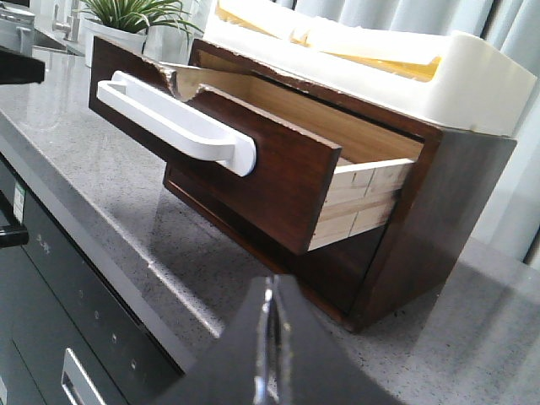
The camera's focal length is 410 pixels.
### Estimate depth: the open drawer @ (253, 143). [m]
0.291 m

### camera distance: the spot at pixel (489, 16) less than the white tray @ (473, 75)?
no

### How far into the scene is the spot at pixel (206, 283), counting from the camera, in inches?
16.4 in

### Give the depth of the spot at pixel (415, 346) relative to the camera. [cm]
41.4 cm

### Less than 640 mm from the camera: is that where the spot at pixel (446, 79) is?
yes

